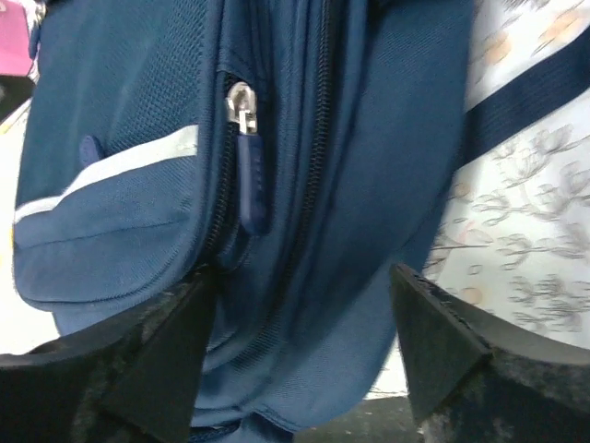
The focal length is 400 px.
Operator: Please report the distance between the lens and pixel <172, 195>.
Robot: approximately 13.8cm
Operator: How far is pixel <348, 278> to pixel <553, 187>?
Robot: approximately 10.5cm
Operator: Work out how far pixel <301, 347> is from the camera's viewpoint.
Robot: approximately 17.9cm
Operator: What depth does the camera see pixel <553, 187> at?
Robot: approximately 18.1cm
Operator: Checking: how far is pixel <490, 128> from my camera right now?
Robot: approximately 19.7cm
Operator: Tell me how far into the scene pixel <298, 375> sits, measured from the camera.
Robot: approximately 18.9cm
